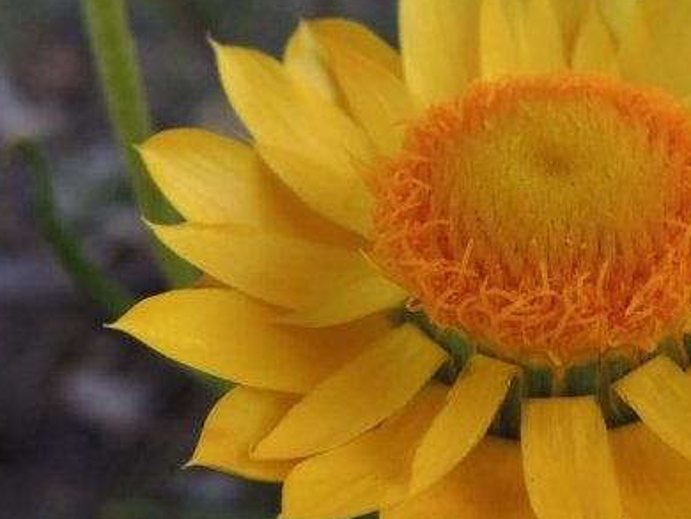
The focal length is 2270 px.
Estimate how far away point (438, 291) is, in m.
0.100
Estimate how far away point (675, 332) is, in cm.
10.2
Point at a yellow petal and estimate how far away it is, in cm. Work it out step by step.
Pixel: (245, 337)
Edge pixels: (114, 323), (358, 355)
Apparent size = sqrt((358 - 114)^2 + (355 - 323)^2) = 246 px
Physical size: about 1.1 cm
Distance = focal length * physical size / apparent size = 2270 * 1.1 / 246 = 10.2 cm
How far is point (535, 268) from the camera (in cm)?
10.0
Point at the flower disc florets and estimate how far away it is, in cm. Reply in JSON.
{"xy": [559, 215], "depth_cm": 10.1}
